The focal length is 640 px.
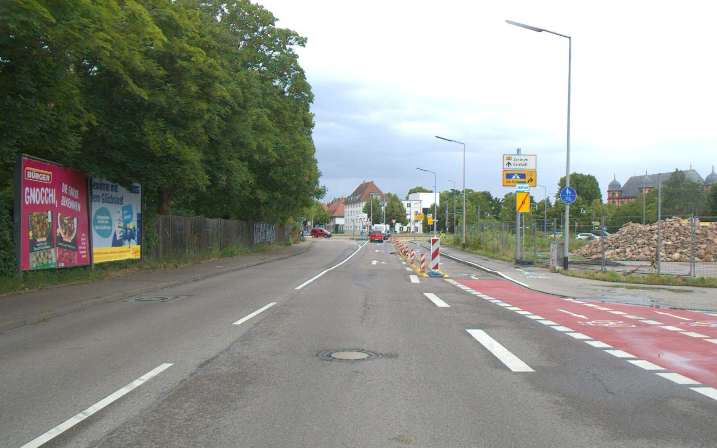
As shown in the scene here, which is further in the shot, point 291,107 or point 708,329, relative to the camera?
point 291,107

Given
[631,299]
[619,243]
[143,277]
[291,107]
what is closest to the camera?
[631,299]

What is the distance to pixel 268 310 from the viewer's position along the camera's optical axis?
11.5 m

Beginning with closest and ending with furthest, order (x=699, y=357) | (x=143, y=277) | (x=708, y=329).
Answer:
(x=699, y=357), (x=708, y=329), (x=143, y=277)

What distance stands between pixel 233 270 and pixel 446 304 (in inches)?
489

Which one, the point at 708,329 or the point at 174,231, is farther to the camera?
the point at 174,231

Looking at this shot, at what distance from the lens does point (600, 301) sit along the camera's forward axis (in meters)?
14.1

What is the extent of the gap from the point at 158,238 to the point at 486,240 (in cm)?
2401

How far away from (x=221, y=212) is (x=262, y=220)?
466 inches

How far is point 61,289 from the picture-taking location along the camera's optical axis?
48.1 feet

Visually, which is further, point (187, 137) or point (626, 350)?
point (187, 137)

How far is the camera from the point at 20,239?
595 inches

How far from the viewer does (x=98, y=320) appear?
423 inches

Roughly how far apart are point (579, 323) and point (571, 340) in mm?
1781

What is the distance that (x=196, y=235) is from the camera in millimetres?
26691

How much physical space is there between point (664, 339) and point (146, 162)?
1410 cm

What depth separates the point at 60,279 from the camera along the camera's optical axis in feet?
54.2

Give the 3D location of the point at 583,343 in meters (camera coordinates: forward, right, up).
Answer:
(8.41, 3.00, -1.52)

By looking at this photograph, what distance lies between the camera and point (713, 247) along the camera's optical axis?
32.7 m

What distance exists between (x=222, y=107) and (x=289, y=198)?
1759 centimetres

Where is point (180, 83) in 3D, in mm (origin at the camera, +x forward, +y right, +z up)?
(20077, -5586, 4197)

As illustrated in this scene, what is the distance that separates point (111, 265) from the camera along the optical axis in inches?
787

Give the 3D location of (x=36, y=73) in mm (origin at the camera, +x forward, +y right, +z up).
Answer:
(11898, -5942, 2651)
